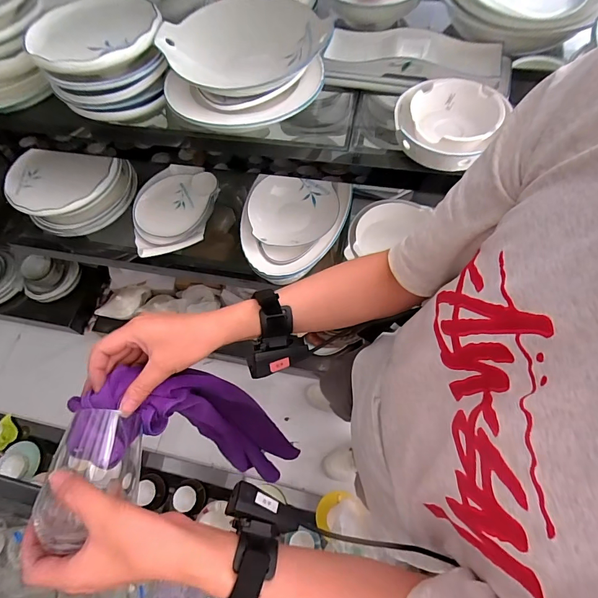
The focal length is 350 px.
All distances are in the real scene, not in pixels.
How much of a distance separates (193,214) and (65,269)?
0.854m

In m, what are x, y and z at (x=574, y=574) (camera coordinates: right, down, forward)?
(0.136, 0.135, 0.172)

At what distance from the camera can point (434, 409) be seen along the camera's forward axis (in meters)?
0.318

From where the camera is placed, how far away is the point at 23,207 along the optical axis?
3.035ft

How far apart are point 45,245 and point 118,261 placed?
242 mm

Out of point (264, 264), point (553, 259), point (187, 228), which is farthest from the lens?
point (187, 228)

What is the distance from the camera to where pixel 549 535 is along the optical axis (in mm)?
186

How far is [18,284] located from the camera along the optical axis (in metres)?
1.533

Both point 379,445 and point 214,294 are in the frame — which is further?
point 214,294

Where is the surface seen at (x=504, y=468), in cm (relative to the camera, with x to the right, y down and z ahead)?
(12.7, 10.5, 21.7)

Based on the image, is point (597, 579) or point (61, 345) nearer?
point (597, 579)

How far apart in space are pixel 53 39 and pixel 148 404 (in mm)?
711

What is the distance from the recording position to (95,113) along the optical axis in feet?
2.252

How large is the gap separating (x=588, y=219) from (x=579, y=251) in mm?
20

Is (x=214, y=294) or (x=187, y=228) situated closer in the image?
(x=187, y=228)

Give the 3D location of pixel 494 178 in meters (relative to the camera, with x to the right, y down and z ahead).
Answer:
(0.153, -0.094, 0.277)

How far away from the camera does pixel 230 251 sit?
146.5cm

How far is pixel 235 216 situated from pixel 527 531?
148.9 cm

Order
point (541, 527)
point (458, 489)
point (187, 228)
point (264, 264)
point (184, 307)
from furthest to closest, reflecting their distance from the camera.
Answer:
point (184, 307) > point (187, 228) > point (264, 264) > point (458, 489) > point (541, 527)

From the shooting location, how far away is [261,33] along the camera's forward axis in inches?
26.79

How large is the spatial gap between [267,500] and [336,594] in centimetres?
9.8

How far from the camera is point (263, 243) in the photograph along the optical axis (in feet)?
2.750

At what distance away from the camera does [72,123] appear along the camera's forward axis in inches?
32.40
